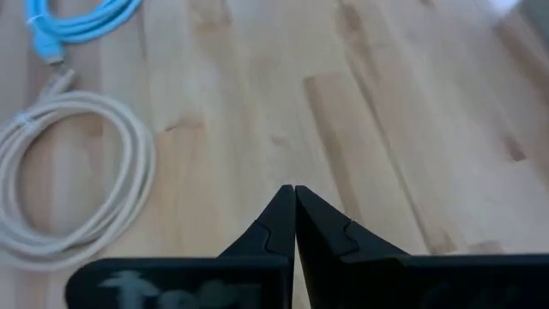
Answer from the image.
### How far off is the spot at pixel (397, 93) from the beige coil near (69, 172), in millimeters? No need to be exact. Number only.
276

### Which is closer to where the photo was taken from, the spot at pixel (380, 153) or the spot at pixel (50, 147)?
spot at pixel (380, 153)

### Now determine: the spot at pixel (148, 221) or the spot at pixel (112, 93), which is farther from the camera?
spot at pixel (112, 93)

### From the camera, how far is the beige coil near (69, 172), in millimeters? No need to be exact. Number only.
231

### is the camera less than 310 mm away from the spot at pixel (503, 49)
yes

### Less than 600 mm from the camera: is that where the spot at pixel (328, 81) is?
yes

### Report the depth value at the spot at pixel (397, 93). In millimeters, please. No need to be exact. Number only.
219

